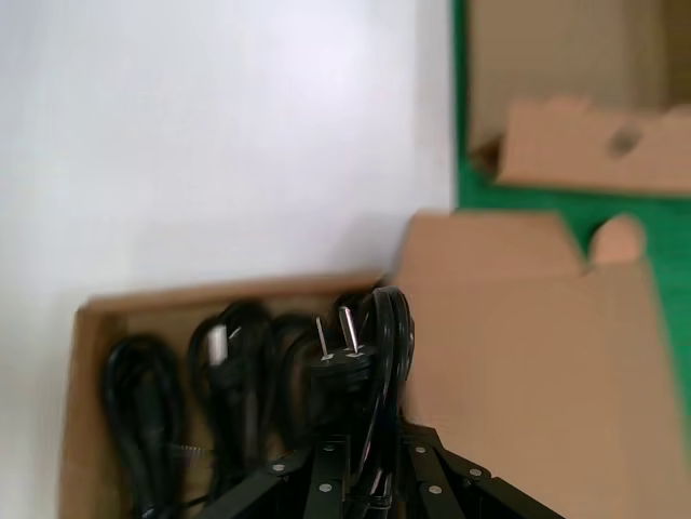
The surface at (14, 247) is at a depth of 296mm.
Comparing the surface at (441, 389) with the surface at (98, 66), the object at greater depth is the surface at (98, 66).
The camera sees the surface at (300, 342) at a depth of 285mm.
